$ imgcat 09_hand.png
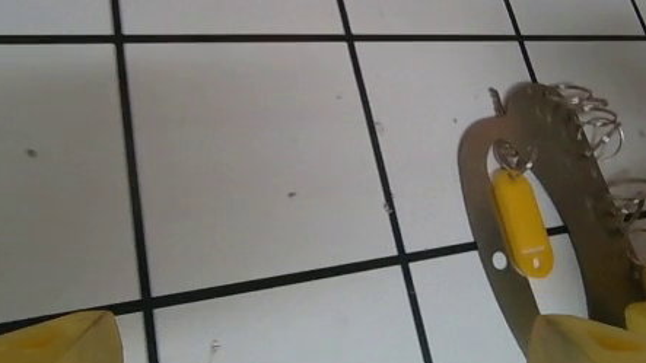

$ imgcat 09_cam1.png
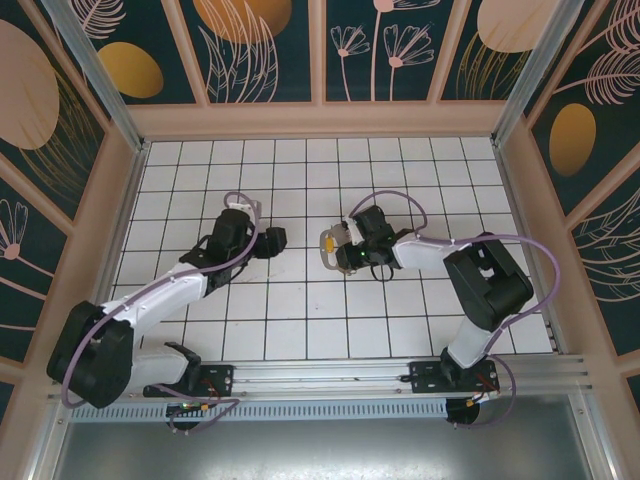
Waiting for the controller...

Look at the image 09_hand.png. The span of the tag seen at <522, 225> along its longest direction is 4.9 cm.
